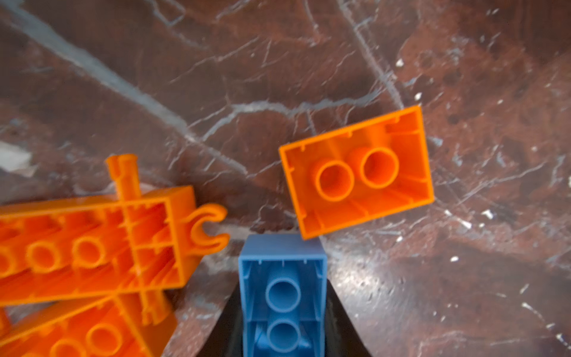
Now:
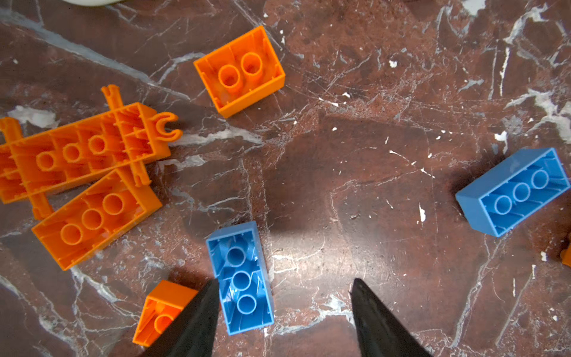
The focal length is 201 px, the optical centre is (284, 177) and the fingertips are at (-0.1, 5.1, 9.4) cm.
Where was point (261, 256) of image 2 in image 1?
out of view
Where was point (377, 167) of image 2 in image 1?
[498, 321]
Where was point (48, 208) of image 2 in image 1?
[1, 320]
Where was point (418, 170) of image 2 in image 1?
[553, 336]
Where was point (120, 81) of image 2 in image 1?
[141, 122]
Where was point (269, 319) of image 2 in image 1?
out of view
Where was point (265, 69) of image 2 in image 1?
[399, 180]
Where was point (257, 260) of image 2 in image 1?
out of view
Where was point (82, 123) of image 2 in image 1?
[65, 213]
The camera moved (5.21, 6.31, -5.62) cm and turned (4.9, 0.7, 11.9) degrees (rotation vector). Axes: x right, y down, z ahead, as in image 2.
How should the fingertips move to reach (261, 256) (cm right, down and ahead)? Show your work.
In image 1: out of view, so can't triangulate
Depth by eye: about 13.9 cm
Right of the camera: about -1.6 cm
Down from the camera: about 5.1 cm
Offset = (right, down, depth) - fingertips = (-1.6, 5.1, 13.9) - (-0.1, 5.1, 9.4) = (-1.5, 0.0, 4.5) cm
Between the fingers? no
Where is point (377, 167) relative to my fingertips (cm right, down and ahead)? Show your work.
In image 1: (498, 321)
Lens distortion: small
Without the rotation = (498, 321) rotated by (-4.9, -0.7, -11.9) degrees = (533, 296)
Disparity in x = 533 - 377 = 156 px
Pixels from centre = 533 - 284 = 249 px
Depth = (focal length * move right - pixels from centre * move ahead) / disparity = (201 * 5.21 - 249 * (-5.62)) / 156 = (1047.21 - (-1399.38)) / 156 = 2446.59 / 156 = 15.7 cm
Right of the camera = (x - centre x) * depth / focal length = (377 - 284) * 15.7 / 201 = 7.3 cm
Down from the camera = (y - centre y) * depth / focal length = (167 - 177) * 15.7 / 201 = -0.8 cm
Offset = (right, down, depth) - fingertips = (7.3, -0.8, 15.7) - (-0.1, 5.1, 9.4) = (7.4, -5.9, 6.3) cm
Between the fingers? no
